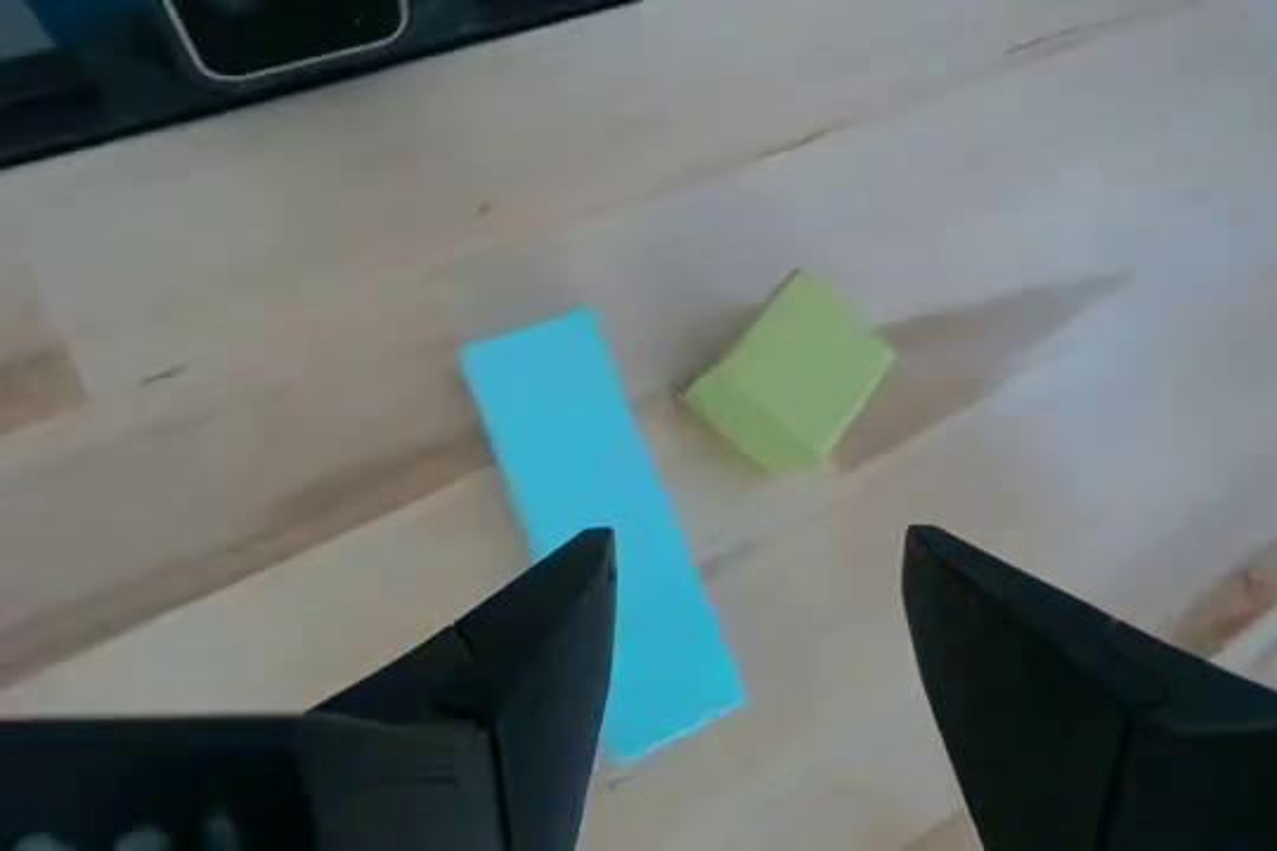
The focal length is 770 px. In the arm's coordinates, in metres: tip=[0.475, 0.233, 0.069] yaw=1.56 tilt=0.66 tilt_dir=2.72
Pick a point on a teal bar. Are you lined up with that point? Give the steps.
Teal bar: pixel (627, 504)
Where the gripper would land, going straight down: (675, 575)
Offset right in the image ≈ -0.010 m
Offset up in the image ≈ 0.014 m
Image right, in the arm's axes = (cos(yaw), sin(yaw)) = (cos(1.56), sin(1.56)) = (0.011, 1.000)
Image up, in the arm's axes = (-sin(yaw), cos(yaw)) = (-1.000, 0.011)
Move = offset right × image right + offset up × image up = -0.010 × (0.011, 1.000) + 0.014 × (-1.000, 0.011) = (-0.014, -0.010) m
New position = tip + move = (0.475, 0.233) + (-0.014, -0.010) = (0.461, 0.223) m
Length of the move = √((-0.014)² + (-0.010)²) = 0.017 m
Lined up (within 0.02 m)? 0.017 < 0.02, so yes
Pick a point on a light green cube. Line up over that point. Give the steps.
Light green cube: pixel (788, 374)
Where the gripper would land, going straight down: (675, 575)
Offset right in the image ≈ 0.020 m
Offset up in the image ≈ 0.040 m
Image right, in the arm's axes = (cos(yaw), sin(yaw)) = (cos(1.56), sin(1.56)) = (0.011, 1.000)
Image up, in the arm's axes = (-sin(yaw), cos(yaw)) = (-1.000, 0.011)
Move = offset right × image right + offset up × image up = 0.020 × (0.011, 1.000) + 0.040 × (-1.000, 0.011) = (-0.040, 0.020) m
New position = tip + move = (0.475, 0.233) + (-0.040, 0.020) = (0.435, 0.253) m
Length of the move = √((-0.040)² + 0.020²) = 0.045 m
Lined up before the move (within 0.02 m)? 0.045 ≥ 0.02, so no
